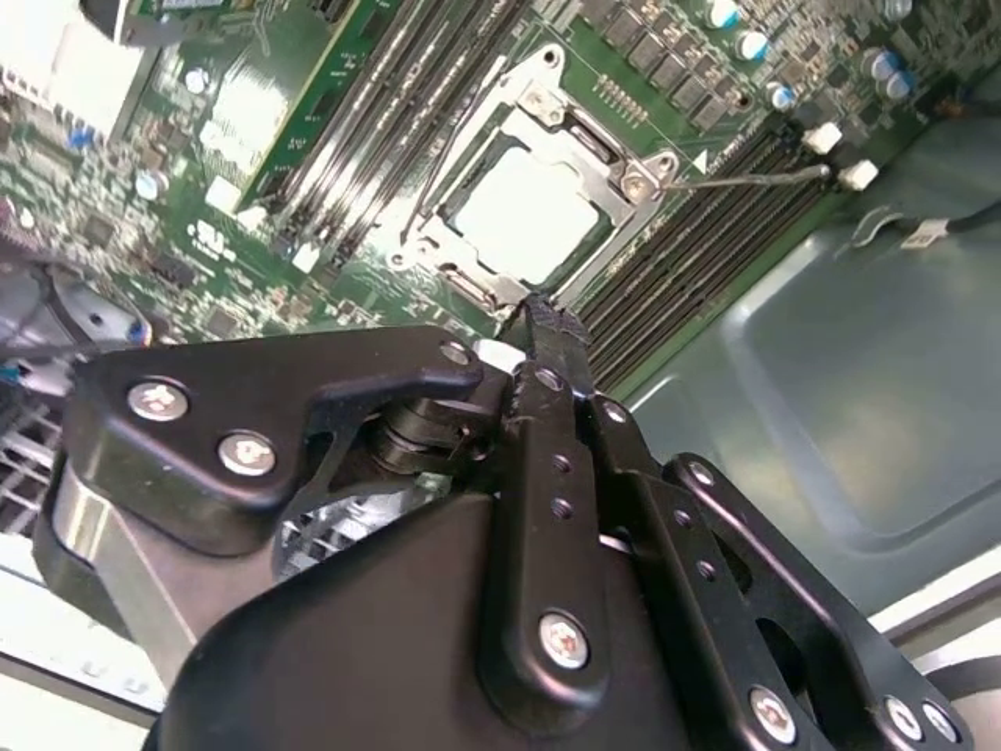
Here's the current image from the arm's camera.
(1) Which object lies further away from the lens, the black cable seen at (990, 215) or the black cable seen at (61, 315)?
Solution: The black cable seen at (61, 315), I'd say.
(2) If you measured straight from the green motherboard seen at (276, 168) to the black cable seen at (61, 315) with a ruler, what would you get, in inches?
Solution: About 5.3 in, straight-line.
